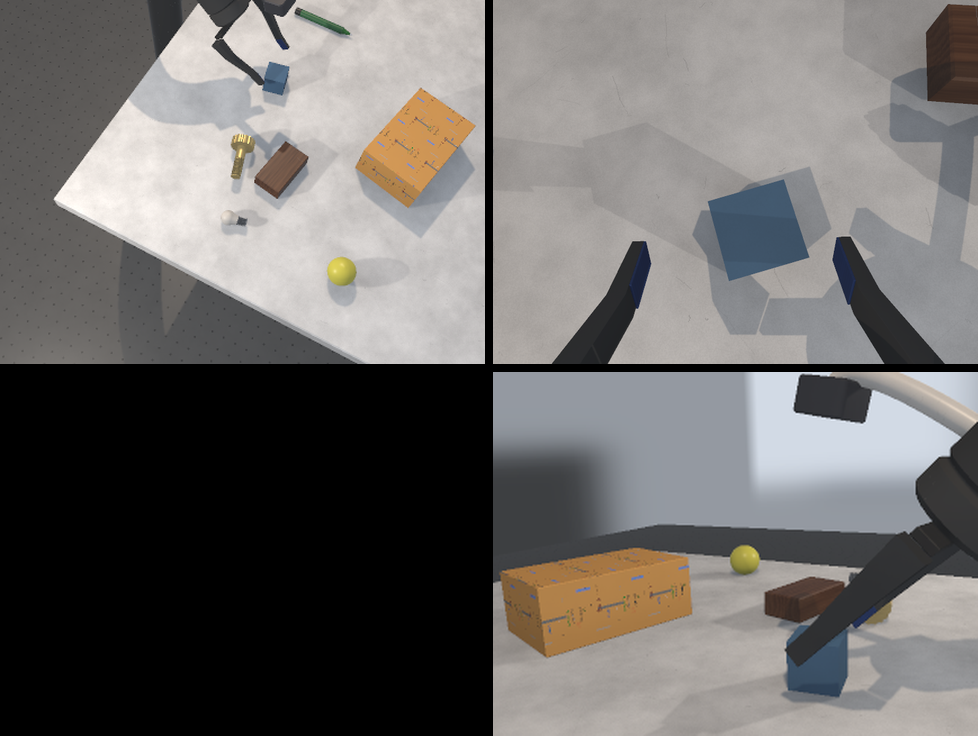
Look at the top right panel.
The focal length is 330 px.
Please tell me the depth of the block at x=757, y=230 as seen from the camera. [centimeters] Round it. The camera is 15 cm from the block at x=757, y=230.
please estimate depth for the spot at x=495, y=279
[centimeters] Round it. About 18 cm from the camera.
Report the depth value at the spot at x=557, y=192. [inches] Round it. About 8 in from the camera.
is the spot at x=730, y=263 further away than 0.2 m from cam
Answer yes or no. no
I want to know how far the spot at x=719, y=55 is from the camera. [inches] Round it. 8 in.
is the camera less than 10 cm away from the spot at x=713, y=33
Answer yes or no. no
